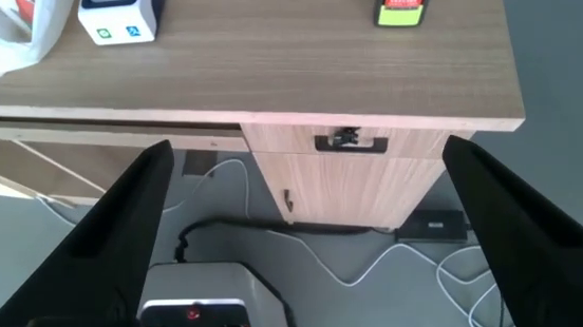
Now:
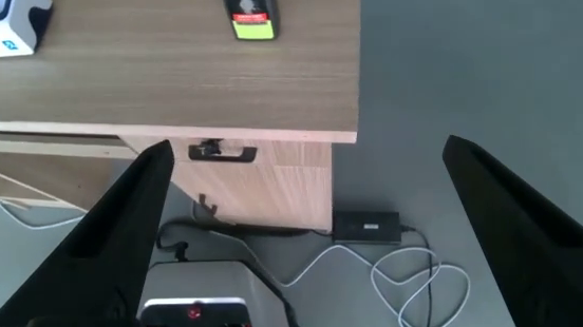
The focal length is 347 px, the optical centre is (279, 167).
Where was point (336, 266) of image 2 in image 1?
[399, 264]
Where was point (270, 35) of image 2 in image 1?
[415, 21]
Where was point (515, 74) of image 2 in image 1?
[570, 72]
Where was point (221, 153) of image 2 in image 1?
[356, 143]
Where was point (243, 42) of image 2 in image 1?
[382, 29]
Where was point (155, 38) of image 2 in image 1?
[284, 25]
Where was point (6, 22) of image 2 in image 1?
[136, 7]
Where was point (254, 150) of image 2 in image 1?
[385, 140]
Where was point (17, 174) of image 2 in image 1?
[84, 170]
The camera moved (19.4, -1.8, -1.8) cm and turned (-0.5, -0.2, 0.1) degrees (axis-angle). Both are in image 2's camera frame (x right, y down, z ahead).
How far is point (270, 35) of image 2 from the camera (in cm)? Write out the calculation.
Match in image 1: (415, 21)
Lens distortion: small
Corrected for the turn = (415, 21) rotated by (0.5, 0.2, -0.1) degrees = (417, 17)
Parallax in x = 417 − 270 = 147 px
Pixels from centre = 417 − 279 = 138 px
Depth = (focal length × move right − pixels from centre × move ahead) ÷ parallax = (347 × 19.4 − 138 × (-1.8)) ÷ 147 = (6731.8 − (-248.4)) ÷ 147 = 6980.2 ÷ 147 = 47.5 cm
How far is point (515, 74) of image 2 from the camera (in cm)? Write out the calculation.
Match in image 1: (570, 72)
Lens distortion: small
Corrected for the turn = (570, 72) rotated by (0.5, 0.2, -0.1) degrees = (573, 68)
Parallax in x = 573 − 515 = 58 px
Pixels from centre = 573 − 279 = 294 px
Depth = (focal length × move right − pixels from centre × move ahead) ÷ parallax = (347 × 19.4 − 294 × (-1.8)) ÷ 58 = (6731.8 − (-529.2)) ÷ 58 = 7261 ÷ 58 = 125.2 cm
